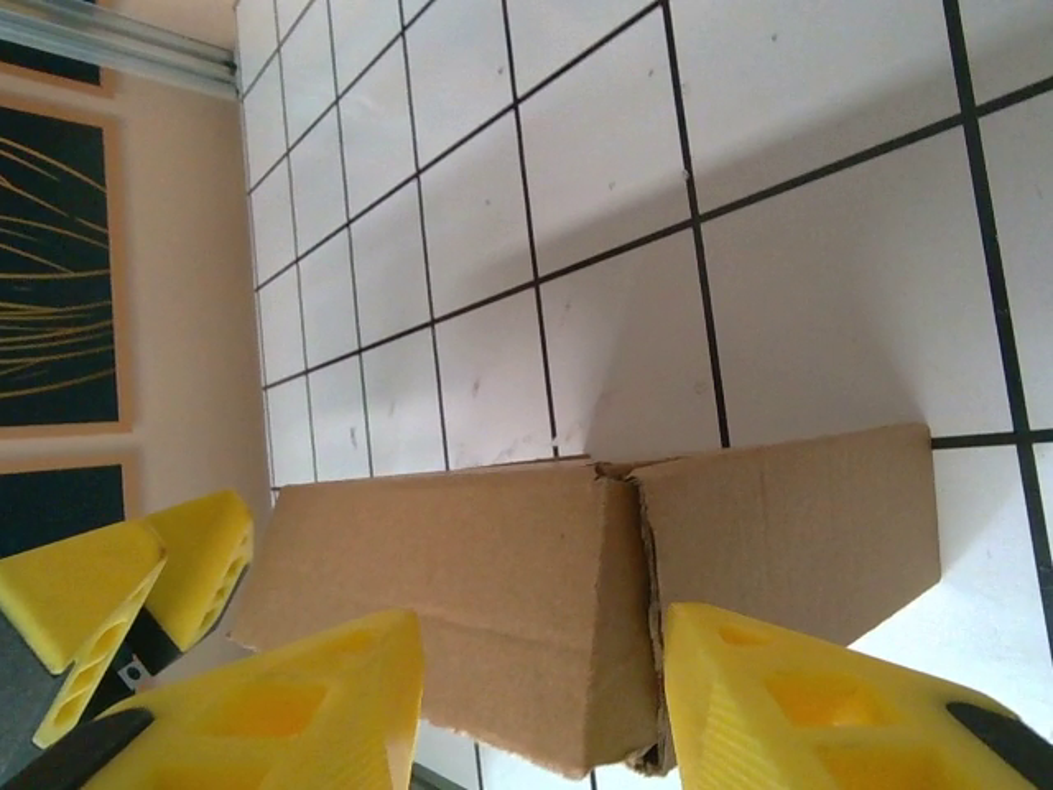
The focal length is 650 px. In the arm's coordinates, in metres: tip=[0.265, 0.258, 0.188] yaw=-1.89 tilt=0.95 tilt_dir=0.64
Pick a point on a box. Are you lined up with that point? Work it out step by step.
Box: pixel (545, 609)
Going straight down, the gripper lands at: (652, 606)
Error right in the image ~ -0.015 m
Error up in the image ~ -0.001 m
Image right, in the arm's axes = (cos(yaw), sin(yaw)) = (cos(-1.89), sin(-1.89)) = (-0.314, -0.949)
Image up, in the arm's axes = (-sin(yaw), cos(yaw)) = (0.949, -0.314)
Move = error right * image right + error up * image up = -0.015 * (-0.314, -0.949) + (-0.001) * (0.949, -0.314) = (0.004, 0.015) m
New position = tip + move = (0.265, 0.258) + (0.004, 0.015) = (0.269, 0.273) m
Length of the move = sqrt(0.004**2 + 0.015**2) = 0.016 m
Lined up (within 0.02 m)? 0.016 < 0.02, so yes
